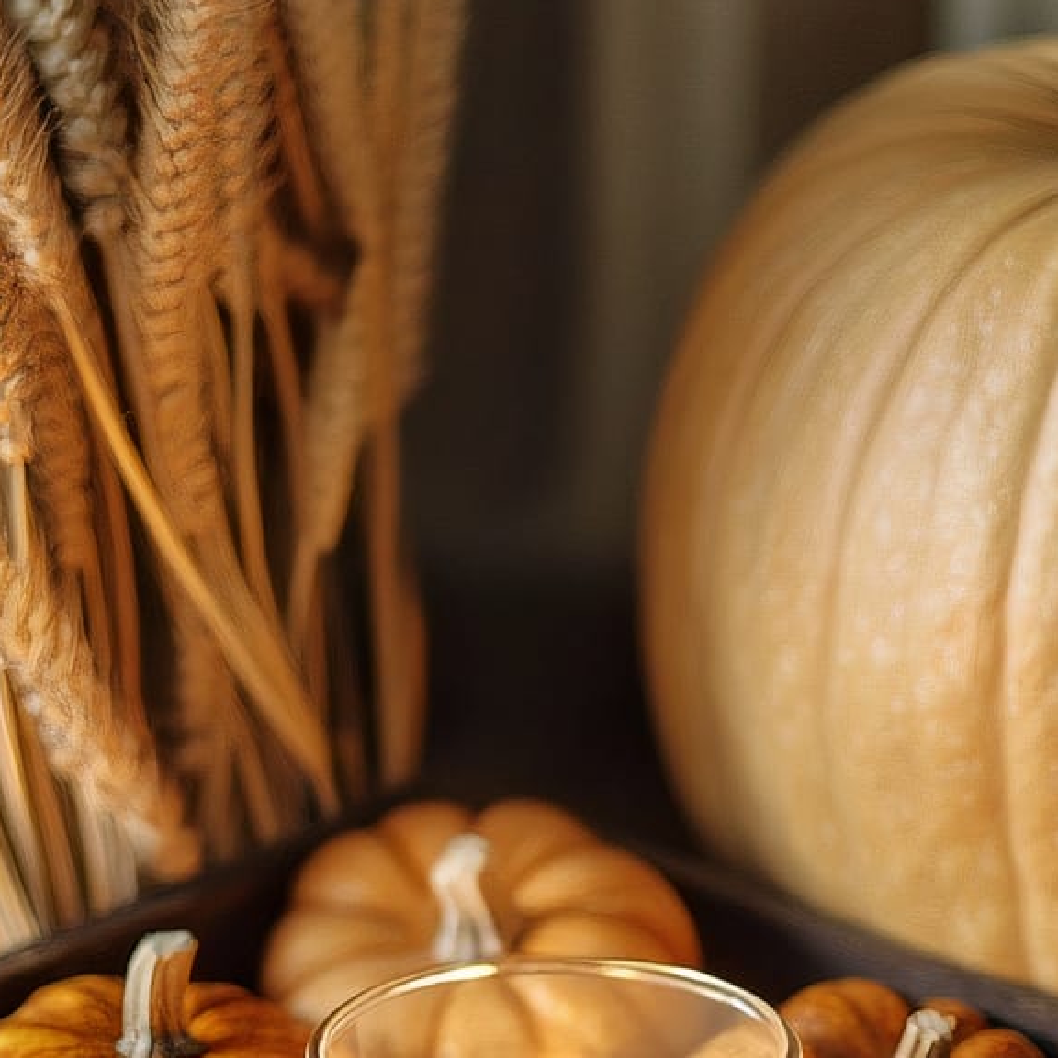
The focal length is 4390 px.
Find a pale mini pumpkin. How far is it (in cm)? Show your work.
Location: (467, 924)
Edge pixels: (269, 946), (693, 924)
Size in the image = √((693 - 269)² + (946 - 924)²) = 425 px
Actual size ≈ 9.0 cm
Depth = focal length × actual size / size in the image = 4390 × 9.0 / 425 = 93.0 cm
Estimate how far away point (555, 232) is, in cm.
111.9
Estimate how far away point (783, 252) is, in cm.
98.6
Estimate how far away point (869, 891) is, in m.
0.966
